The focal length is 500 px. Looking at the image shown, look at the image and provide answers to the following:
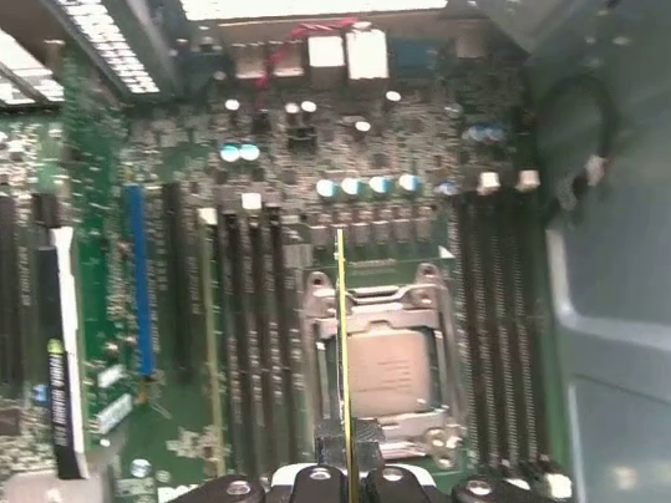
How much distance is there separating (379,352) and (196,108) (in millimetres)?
151

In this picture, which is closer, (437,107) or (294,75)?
(294,75)

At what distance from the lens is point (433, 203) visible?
254 millimetres

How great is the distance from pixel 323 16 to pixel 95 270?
0.470ft

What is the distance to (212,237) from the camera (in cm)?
23.9

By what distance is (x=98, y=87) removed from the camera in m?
0.200

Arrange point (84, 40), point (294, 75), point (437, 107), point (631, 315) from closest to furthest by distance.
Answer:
point (84, 40) → point (631, 315) → point (294, 75) → point (437, 107)

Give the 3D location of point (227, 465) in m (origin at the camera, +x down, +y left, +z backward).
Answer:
(0.104, 0.053, -0.236)

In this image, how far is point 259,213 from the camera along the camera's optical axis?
0.781 feet

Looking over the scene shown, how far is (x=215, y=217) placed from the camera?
0.766 ft

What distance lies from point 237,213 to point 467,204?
11.6cm

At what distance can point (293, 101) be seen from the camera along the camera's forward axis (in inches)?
9.71

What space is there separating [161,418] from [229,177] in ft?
0.403

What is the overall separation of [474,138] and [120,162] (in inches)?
6.77

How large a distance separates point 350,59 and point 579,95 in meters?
0.103

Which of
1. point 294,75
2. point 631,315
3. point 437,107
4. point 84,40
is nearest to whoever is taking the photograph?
point 84,40

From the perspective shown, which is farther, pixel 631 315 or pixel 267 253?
pixel 267 253

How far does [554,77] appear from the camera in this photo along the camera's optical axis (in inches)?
9.23

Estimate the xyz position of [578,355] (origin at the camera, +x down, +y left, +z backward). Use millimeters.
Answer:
(50, -117, -240)

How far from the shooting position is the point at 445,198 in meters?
0.254

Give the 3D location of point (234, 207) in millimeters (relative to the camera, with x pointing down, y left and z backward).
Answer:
(-21, 47, -231)

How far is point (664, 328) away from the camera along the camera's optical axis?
18.8 centimetres

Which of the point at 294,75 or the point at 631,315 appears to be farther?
the point at 294,75
